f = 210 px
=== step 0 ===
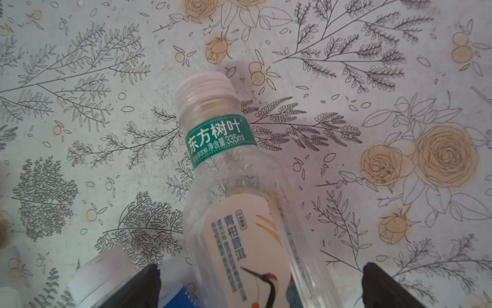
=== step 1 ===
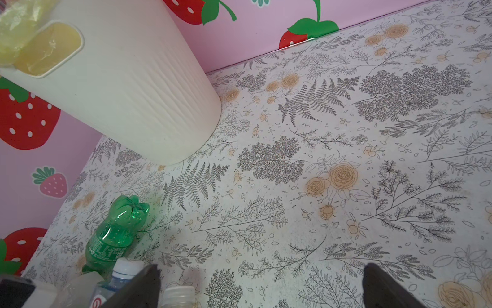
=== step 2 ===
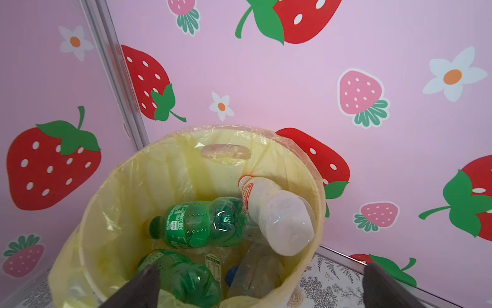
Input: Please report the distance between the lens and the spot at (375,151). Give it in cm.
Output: Approx. 35 cm.
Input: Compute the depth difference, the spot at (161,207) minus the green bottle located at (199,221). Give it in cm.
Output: Approx. 8 cm.
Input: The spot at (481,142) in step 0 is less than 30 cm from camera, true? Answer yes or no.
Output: Yes.
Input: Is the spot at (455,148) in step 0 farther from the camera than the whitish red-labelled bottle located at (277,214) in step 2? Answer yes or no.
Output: No.
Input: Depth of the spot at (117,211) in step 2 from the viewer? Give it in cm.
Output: Approx. 24 cm.
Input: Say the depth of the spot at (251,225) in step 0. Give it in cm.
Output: Approx. 9 cm.
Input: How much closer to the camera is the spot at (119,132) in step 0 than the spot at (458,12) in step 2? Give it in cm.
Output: 6 cm.
